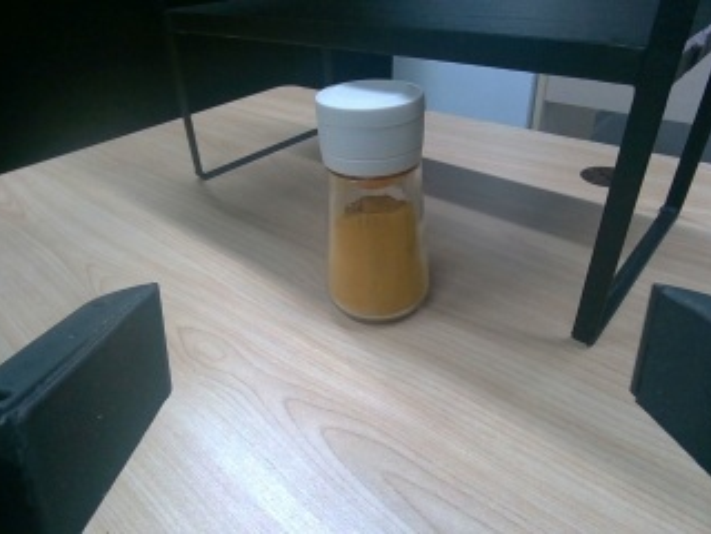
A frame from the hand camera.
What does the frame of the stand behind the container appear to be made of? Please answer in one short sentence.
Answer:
The frame appears to be made of dark-painted metal.
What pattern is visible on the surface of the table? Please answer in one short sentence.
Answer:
The table surface shows a wood-grain pattern.
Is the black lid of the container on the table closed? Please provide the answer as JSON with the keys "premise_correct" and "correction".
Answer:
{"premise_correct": false, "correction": "The lid of the container is white, not black, and it appears to be closed."}
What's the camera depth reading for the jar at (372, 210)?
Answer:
304 mm
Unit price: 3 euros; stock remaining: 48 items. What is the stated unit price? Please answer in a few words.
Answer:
3 euros.
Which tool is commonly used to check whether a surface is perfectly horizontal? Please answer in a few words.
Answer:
A spirit level.
